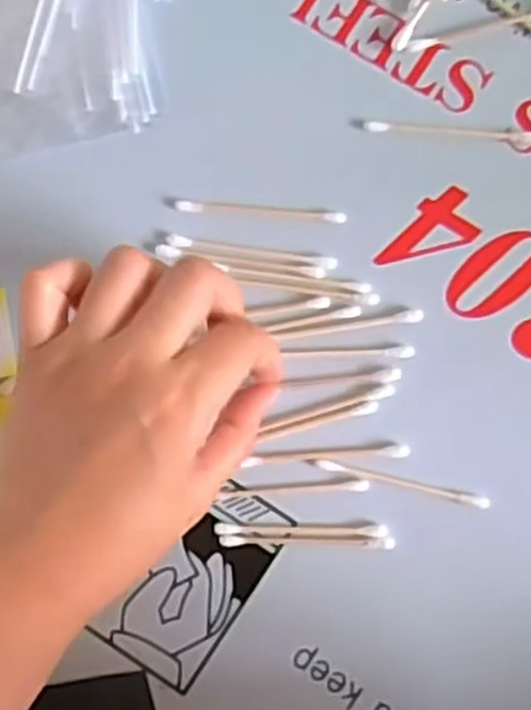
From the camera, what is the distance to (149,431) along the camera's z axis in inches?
11.13

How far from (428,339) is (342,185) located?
74mm

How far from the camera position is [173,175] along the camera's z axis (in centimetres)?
36.7

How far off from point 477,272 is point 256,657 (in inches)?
7.39

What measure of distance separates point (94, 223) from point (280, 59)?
107 millimetres

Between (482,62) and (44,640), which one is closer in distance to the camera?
(44,640)

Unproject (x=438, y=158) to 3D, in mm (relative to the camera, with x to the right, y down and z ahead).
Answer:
(73, -83, 358)

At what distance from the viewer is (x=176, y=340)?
0.298 meters

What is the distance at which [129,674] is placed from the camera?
1.198 ft

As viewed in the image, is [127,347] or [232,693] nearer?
[127,347]

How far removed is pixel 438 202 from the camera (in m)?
0.357

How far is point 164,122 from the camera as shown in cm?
36.7

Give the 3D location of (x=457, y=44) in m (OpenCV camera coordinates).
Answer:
(0.081, -0.130, 0.357)

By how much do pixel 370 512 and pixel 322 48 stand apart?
0.198 metres

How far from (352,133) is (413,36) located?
1.88 inches

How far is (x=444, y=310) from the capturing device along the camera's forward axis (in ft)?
1.166

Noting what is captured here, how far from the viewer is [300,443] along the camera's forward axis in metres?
0.359

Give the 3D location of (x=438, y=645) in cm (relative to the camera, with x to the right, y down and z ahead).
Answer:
(7.1, 12.0, 35.4)

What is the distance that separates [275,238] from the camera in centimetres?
36.1

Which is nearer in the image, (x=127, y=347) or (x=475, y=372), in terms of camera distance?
(x=127, y=347)

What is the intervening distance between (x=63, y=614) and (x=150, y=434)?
0.068 meters
